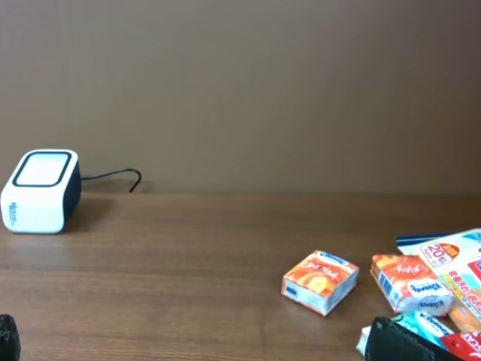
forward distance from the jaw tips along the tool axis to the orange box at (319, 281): 22.9 centimetres
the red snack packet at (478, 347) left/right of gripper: right
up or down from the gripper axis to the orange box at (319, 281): down
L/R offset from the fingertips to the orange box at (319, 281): 12.7 centimetres to the right
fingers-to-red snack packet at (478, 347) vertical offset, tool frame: 15.3 centimetres down
